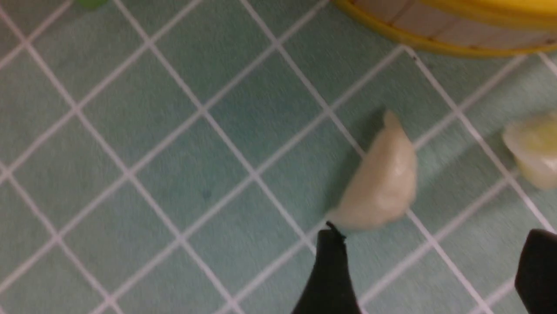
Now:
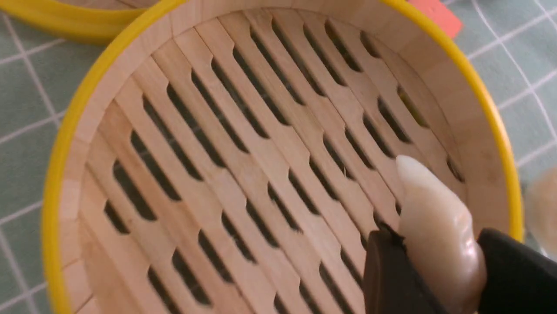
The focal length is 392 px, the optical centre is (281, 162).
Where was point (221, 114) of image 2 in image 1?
out of view
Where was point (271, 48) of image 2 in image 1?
out of view
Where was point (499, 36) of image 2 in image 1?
out of view
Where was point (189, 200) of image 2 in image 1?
out of view
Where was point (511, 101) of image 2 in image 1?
out of view
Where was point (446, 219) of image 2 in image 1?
moved
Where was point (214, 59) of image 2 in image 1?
out of view
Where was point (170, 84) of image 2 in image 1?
out of view
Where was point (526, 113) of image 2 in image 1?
out of view
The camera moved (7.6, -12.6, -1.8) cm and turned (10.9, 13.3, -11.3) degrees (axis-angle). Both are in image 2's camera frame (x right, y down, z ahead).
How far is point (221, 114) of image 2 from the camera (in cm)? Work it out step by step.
Match in image 1: out of view, so can't triangulate
Depth by eye ≈ 21.9 cm
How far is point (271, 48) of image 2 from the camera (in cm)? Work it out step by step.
Match in image 1: out of view, so can't triangulate
Depth by eye ≈ 22.5 cm
